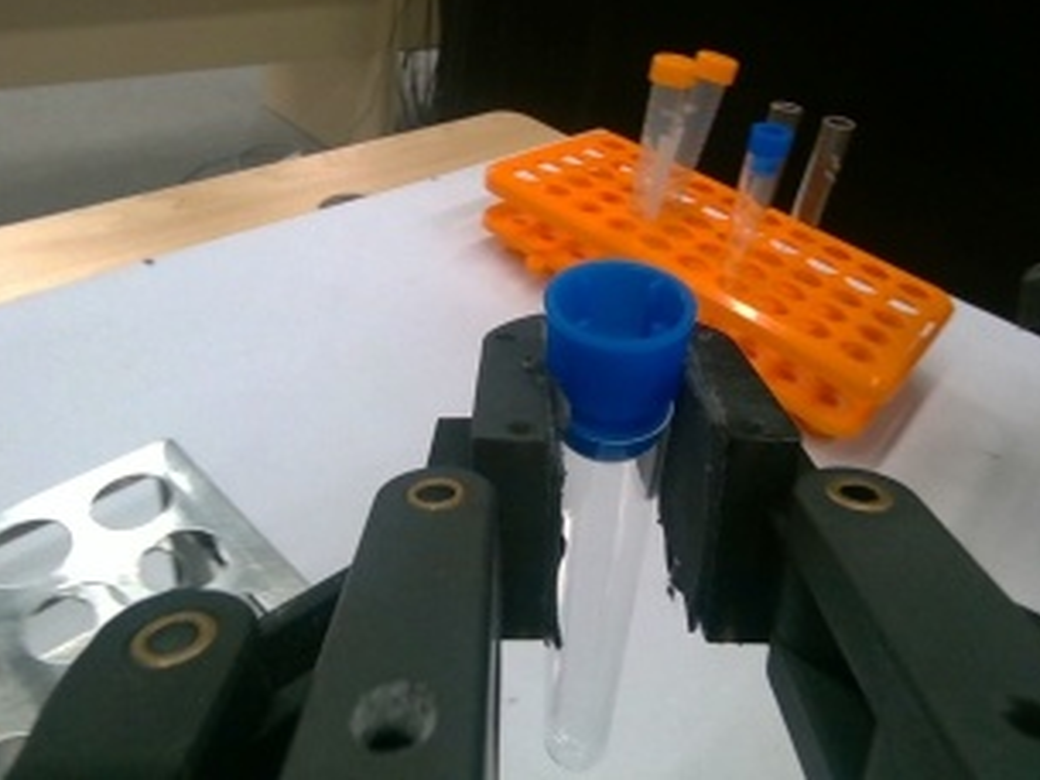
<question>What's the physical length of the blue cap located at (620, 306)? (Unit: cm)</question>
<answer>Approximately 2.5 cm.</answer>
<question>For this image, determine the depth of the blue cap located at (620, 306). (Unit: cm)</question>
<answer>Approximately 9.9 cm.</answer>
<question>Let me check the distance from the orange rack located at (833, 316) to the blue cap located at (620, 306). (Unit: cm)</question>
<answer>Approximately 30.0 cm.</answer>
<question>Is the blue cap located at (620, 306) more than 3 cm in width? Yes or no?</question>
<answer>No.</answer>
<question>Quick one: depth of the orange rack? (Unit: cm)</question>
<answer>Approximately 36.5 cm.</answer>
